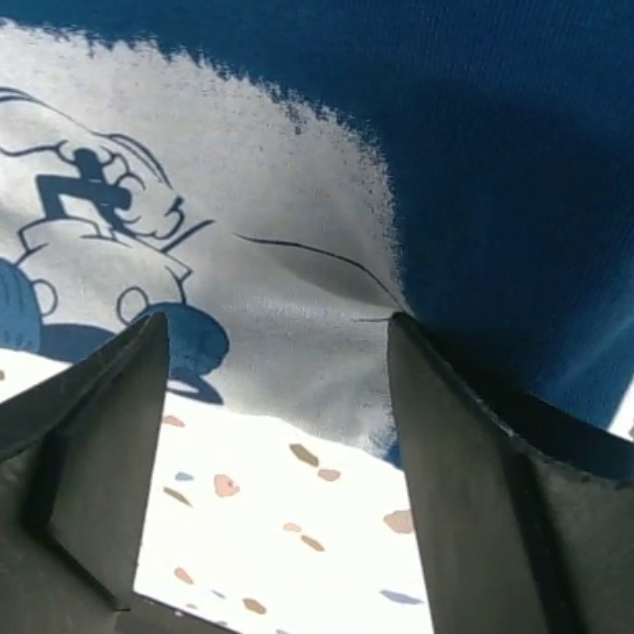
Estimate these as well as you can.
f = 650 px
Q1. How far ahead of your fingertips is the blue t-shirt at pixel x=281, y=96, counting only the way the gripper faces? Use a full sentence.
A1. Along the tool axis, the blue t-shirt at pixel x=281, y=96 sits beyond the tool tip by 1.8 centimetres.

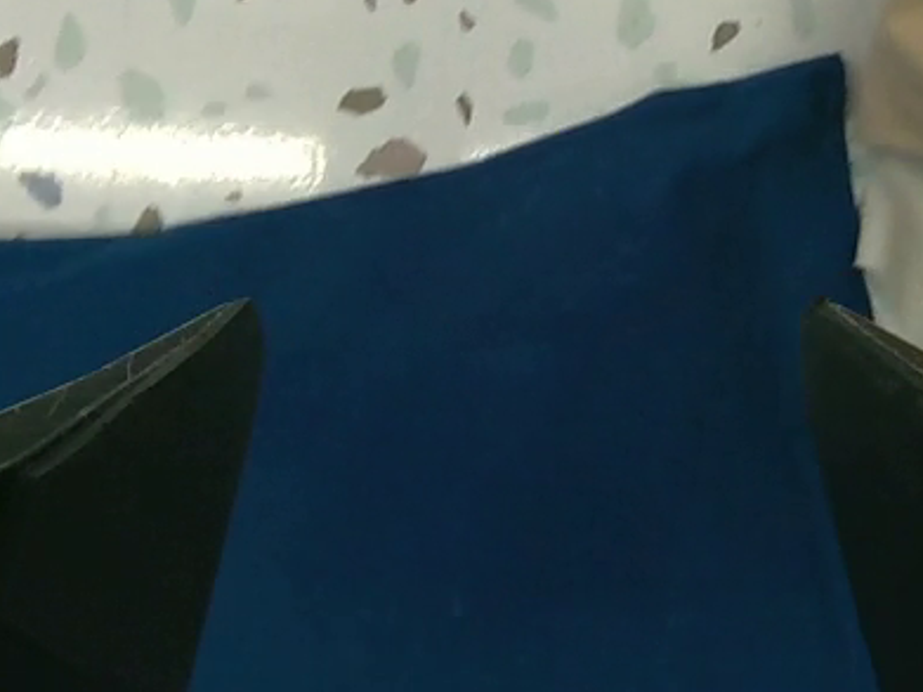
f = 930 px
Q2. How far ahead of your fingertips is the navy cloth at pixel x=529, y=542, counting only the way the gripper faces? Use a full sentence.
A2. Along the tool axis, the navy cloth at pixel x=529, y=542 sits beyond the tool tip by 1.9 centimetres.

